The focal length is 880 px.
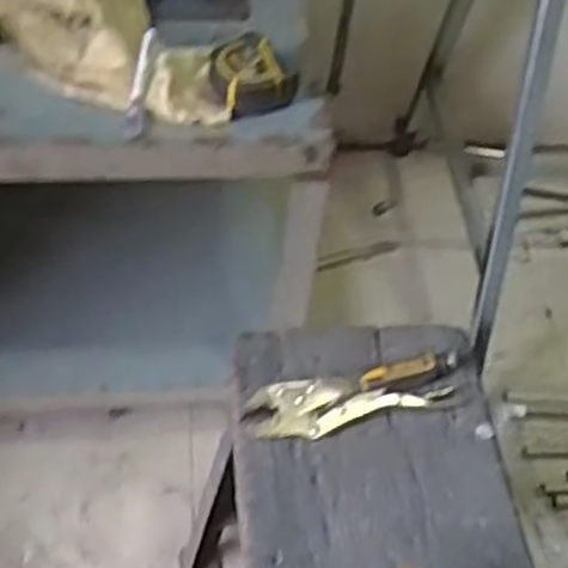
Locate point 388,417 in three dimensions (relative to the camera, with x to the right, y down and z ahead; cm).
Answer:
(9.9, 12.8, 83.0)

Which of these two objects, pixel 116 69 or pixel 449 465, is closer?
pixel 449 465

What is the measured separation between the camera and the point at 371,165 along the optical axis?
1655 mm

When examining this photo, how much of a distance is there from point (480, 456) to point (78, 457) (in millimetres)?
630

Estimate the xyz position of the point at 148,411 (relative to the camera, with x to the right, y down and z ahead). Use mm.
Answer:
(-194, 184, 1253)

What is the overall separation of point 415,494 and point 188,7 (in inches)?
22.66

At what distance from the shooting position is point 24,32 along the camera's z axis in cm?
88.7

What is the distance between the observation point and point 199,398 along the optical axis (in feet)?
4.119

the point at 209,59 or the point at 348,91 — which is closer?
the point at 209,59

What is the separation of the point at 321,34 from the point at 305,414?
51.1 cm

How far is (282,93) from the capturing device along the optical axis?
87.7cm

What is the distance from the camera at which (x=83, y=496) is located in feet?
3.841

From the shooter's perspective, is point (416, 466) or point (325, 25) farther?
point (325, 25)

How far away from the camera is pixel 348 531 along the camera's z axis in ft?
2.452

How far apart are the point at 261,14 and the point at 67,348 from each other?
0.551 m

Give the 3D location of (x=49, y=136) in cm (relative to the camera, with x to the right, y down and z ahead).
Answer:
(-22.1, -13.7, 84.6)

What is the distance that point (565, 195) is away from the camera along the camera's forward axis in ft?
5.602

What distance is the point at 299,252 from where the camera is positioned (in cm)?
96.7

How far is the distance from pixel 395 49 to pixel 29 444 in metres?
0.930

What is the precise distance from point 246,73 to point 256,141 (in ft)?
0.210

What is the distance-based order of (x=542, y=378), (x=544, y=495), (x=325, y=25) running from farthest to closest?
(x=542, y=378) > (x=544, y=495) > (x=325, y=25)

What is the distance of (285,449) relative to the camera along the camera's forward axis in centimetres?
79.8

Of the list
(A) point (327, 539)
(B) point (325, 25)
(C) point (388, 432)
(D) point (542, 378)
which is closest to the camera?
(A) point (327, 539)
